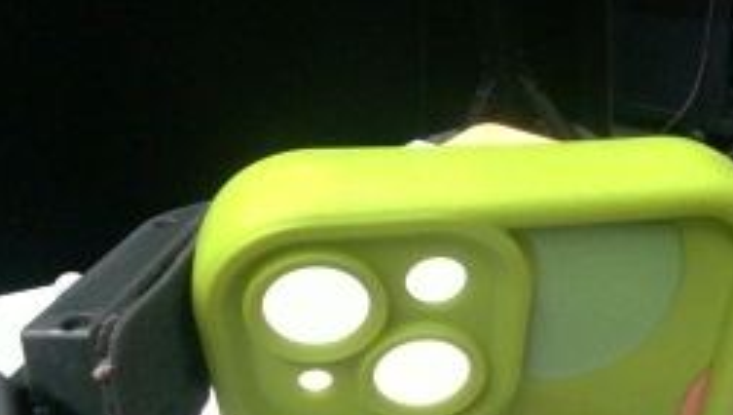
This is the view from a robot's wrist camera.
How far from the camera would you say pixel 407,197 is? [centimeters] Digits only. 7.6
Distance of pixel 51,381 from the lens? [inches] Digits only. 2.7
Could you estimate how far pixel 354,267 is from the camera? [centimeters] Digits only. 7.7
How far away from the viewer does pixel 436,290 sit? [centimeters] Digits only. 7.9
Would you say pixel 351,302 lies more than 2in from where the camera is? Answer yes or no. yes
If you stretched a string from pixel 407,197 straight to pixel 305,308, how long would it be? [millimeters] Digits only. 19
